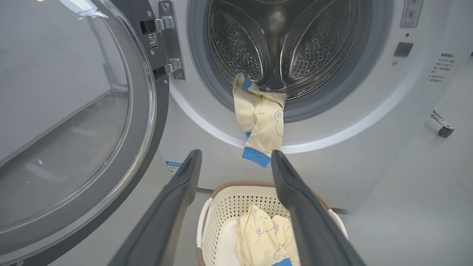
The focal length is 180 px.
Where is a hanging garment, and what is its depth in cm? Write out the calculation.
Position in the image: (260, 118)
Edges: (236, 118), (283, 123)
Size in the image = √((283 − 236)² + (123 − 118)²) = 47 px
Physical size ≈ 10.0 cm
Depth = focal length × physical size ÷ size in the image = 180 × 10.0 ÷ 47 = 38.3 cm
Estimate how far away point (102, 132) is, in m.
0.274
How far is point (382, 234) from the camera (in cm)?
49.2
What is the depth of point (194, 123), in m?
0.415
